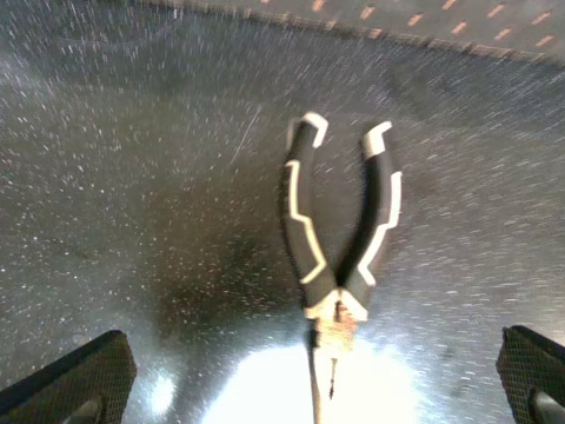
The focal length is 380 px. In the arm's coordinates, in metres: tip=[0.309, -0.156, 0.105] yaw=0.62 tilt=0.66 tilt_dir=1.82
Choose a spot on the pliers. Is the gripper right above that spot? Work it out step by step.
Pliers: at (337, 299)
Going straight down, the gripper lands at: (269, 311)
Offset right in the picture ≈ 0.030 m
Offset up in the picture ≈ 0.007 m
Picture right, in the arm's axes = (cos(yaw), sin(yaw)) = (cos(0.62), sin(0.62)) = (0.814, 0.581)
Picture up, in the arm's axes = (-sin(yaw), cos(yaw)) = (-0.581, 0.814)
Move = offset right × picture right + offset up × picture up = 0.030 × (0.814, 0.581) + 0.007 × (-0.581, 0.814) = (0.020, 0.023) m
Target = tip + move = (0.309, -0.156) + (0.020, 0.023) = (0.329, -0.133) m
Distance to move = √(0.020² + 0.023²) = 0.030 m
Lined up (within 0.02 m)? 0.030 ≥ 0.02, so no
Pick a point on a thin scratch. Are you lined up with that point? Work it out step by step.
Thin scratch: at (259, 106)
Going straight down, the gripper lands at: (269, 311)
Offset right in the picture ≈ -0.008 m
Offset up in the picture ≈ 0.100 m
Picture right, in the arm's axes = (cos(yaw), sin(yaw)) = (cos(0.62), sin(0.62)) = (0.814, 0.581)
Picture up, in the arm's axes = (-sin(yaw), cos(yaw)) = (-0.581, 0.814)
Move = offset right × picture right + offset up × picture up = -0.008 × (0.814, 0.581) + 0.100 × (-0.581, 0.814) = (-0.065, 0.077) m
Target = tip + move = (0.309, -0.156) + (-0.065, 0.077) = (0.244, -0.079) m
Distance to move = √((-0.065)² + 0.077²) = 0.101 m
Lined up (within 0.02 m)? 0.101 ≥ 0.02, so no
